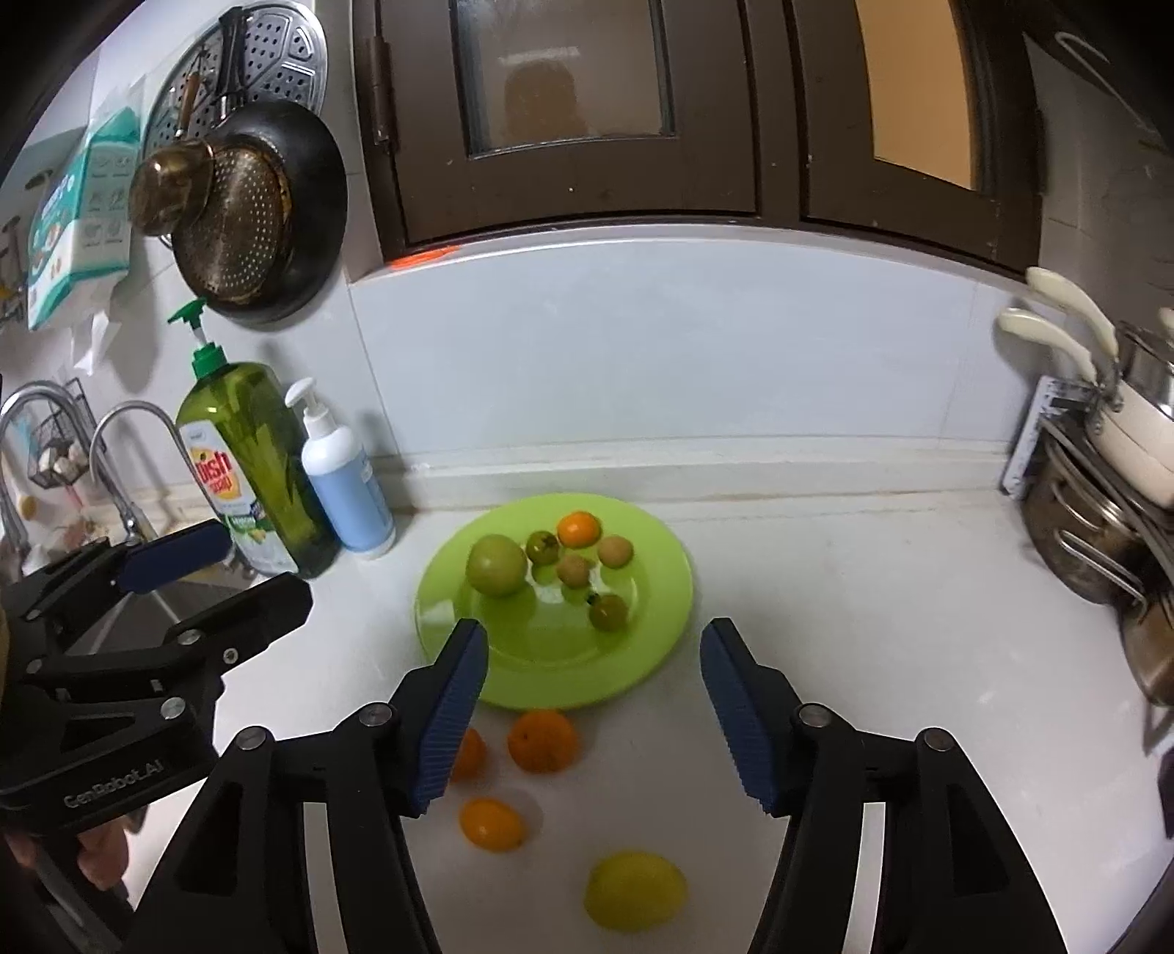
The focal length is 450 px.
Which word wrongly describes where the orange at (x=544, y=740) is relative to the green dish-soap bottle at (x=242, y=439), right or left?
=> Left
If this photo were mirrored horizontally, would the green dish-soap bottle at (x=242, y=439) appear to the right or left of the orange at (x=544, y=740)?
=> Right
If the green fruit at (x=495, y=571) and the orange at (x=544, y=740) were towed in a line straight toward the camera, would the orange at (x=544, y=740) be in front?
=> Yes
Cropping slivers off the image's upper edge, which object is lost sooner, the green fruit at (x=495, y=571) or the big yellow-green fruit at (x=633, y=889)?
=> The green fruit
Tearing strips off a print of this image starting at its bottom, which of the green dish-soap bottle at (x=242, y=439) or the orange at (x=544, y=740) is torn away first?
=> The orange
